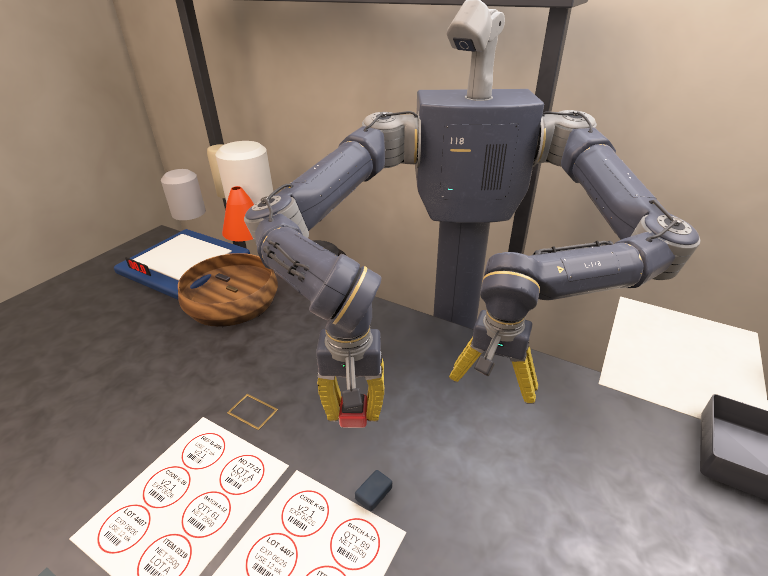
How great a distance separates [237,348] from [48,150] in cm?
188.8

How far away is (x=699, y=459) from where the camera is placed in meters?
0.958

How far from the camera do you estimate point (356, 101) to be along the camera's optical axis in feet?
6.393

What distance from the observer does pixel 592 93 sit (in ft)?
4.897

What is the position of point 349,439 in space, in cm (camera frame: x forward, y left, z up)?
(100.9, 7.7, -33.9)

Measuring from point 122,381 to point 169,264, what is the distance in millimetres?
498

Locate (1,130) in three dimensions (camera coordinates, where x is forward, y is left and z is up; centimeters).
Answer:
(211.3, 179.3, 73.8)

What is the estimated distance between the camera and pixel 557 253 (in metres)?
0.734

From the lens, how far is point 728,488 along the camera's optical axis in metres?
0.904

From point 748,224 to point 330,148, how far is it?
5.435 ft

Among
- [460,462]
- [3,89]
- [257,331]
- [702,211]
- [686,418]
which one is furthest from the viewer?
[3,89]

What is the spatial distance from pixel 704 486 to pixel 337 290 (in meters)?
0.880

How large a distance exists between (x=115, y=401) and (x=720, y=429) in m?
1.418

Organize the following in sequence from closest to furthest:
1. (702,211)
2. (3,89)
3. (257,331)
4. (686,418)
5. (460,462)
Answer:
(460,462) → (686,418) → (257,331) → (702,211) → (3,89)

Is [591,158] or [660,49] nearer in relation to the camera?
[591,158]

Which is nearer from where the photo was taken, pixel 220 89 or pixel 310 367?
pixel 310 367

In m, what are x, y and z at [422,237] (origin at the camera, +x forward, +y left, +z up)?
(2.144, -0.183, 0.240)

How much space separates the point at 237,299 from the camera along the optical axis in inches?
56.21

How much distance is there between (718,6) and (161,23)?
236.0 cm

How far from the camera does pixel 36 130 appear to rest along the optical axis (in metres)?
2.234

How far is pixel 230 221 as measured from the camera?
5.689 feet

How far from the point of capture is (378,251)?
233.1cm
